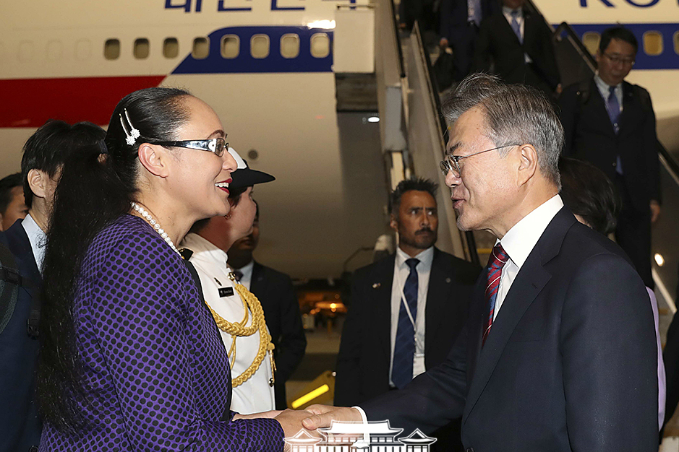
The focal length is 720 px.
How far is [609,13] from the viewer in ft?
25.0

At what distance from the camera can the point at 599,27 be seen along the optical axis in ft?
24.7

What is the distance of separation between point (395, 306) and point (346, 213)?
15.4 feet

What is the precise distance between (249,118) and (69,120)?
1.85 m

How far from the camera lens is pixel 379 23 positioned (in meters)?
6.60

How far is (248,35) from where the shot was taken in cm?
766

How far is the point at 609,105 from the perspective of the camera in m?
4.25

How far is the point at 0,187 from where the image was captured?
10.6ft

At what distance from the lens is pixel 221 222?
2.54m

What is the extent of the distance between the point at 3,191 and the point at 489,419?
2513 mm

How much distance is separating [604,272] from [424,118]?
3.57 meters

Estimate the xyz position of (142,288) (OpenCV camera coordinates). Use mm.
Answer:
(-353, 112, 1294)

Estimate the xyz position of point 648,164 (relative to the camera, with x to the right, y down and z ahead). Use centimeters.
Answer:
(183, -36, 418)

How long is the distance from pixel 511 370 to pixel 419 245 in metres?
2.01

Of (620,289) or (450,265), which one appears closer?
(620,289)

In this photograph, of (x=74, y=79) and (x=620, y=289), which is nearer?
(x=620, y=289)

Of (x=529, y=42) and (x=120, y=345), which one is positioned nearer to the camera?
(x=120, y=345)

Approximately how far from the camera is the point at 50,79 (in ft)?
25.1

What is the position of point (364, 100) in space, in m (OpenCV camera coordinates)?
(0.26, -1.31, 7.49)

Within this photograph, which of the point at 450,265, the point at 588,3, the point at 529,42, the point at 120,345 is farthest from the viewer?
the point at 588,3

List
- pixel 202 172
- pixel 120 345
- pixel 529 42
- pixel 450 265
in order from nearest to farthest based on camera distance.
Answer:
1. pixel 120 345
2. pixel 202 172
3. pixel 450 265
4. pixel 529 42

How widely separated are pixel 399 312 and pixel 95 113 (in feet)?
17.7

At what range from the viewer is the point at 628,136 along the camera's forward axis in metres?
4.17
